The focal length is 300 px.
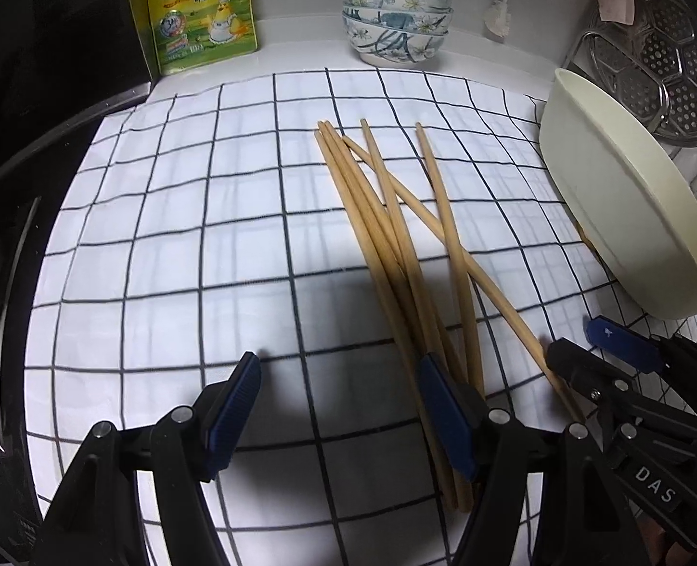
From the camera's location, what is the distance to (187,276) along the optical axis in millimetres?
138

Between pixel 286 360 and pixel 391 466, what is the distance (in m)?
0.067

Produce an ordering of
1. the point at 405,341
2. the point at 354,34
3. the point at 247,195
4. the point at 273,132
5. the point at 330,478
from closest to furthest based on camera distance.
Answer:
1. the point at 330,478
2. the point at 405,341
3. the point at 247,195
4. the point at 273,132
5. the point at 354,34

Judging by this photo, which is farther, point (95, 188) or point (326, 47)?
point (326, 47)

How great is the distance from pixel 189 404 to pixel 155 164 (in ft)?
0.551

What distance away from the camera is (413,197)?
0.169 m

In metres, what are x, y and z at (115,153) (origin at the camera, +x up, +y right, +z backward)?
(0.106, -0.188, -0.166)

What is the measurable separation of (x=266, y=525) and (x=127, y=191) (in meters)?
0.217

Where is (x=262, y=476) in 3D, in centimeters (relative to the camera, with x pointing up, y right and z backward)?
(-8.3, -3.6, -10.2)

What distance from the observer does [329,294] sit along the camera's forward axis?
142mm

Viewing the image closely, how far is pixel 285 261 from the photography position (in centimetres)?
14.7

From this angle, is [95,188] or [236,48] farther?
[236,48]

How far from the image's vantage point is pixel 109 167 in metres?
0.161

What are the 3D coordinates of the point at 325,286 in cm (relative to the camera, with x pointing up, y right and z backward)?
(-0.2, -1.1, -14.4)

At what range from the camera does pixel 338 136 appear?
0.189 metres

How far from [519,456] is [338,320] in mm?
98

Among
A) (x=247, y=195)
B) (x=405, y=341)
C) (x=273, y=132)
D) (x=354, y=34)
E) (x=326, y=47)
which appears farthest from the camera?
(x=326, y=47)

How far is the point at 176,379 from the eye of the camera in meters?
0.115

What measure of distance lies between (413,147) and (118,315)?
0.219m

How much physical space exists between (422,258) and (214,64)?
335mm

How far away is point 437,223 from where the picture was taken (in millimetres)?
163

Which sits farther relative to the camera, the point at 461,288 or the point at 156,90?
the point at 156,90

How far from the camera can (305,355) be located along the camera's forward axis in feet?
0.421
